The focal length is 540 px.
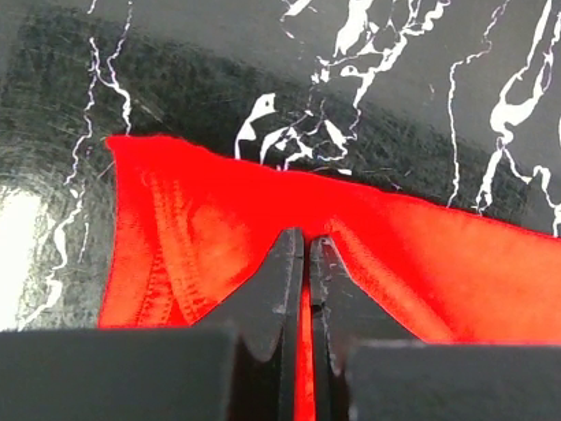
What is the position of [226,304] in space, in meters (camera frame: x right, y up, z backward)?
(-0.009, -0.016, -0.096)

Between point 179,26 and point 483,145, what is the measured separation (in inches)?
5.69

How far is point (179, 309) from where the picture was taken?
0.21 meters

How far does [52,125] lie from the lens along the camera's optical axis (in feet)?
0.64

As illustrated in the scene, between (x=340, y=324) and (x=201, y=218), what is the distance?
0.13 metres

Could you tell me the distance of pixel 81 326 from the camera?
0.692ft

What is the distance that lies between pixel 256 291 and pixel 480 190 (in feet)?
0.58

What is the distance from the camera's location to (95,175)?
0.20 meters

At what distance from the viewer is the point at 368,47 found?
0.721ft

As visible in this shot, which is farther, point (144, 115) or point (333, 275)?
point (144, 115)

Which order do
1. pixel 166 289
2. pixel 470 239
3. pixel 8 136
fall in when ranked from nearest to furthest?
pixel 8 136 < pixel 166 289 < pixel 470 239

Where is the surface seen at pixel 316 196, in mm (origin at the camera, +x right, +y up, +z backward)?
(15, 6, -224)

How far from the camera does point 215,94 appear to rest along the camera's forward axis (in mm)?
208

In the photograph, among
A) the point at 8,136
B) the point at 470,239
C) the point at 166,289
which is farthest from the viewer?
the point at 470,239

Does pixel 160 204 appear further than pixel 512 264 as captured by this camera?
No

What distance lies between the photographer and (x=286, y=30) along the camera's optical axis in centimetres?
21.0

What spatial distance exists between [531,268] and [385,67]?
0.13 m

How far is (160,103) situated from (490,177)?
0.15 meters

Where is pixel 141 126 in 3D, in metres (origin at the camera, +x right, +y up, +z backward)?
(-0.052, 0.032, -0.203)

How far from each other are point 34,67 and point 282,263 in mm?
129

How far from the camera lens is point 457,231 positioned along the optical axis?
24.6cm

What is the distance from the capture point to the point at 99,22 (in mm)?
193
